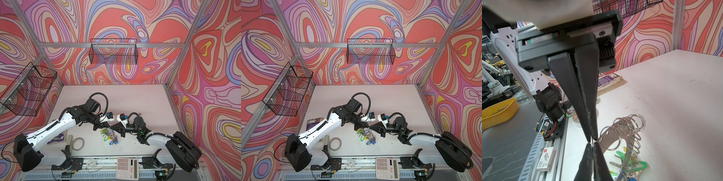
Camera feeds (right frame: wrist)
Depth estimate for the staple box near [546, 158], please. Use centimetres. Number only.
27.4
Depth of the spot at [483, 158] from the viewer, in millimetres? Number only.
339
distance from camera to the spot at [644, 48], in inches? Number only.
27.1
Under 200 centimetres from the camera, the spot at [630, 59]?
yes
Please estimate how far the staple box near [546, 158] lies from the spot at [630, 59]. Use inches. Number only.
26.2
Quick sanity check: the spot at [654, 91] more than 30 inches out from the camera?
no
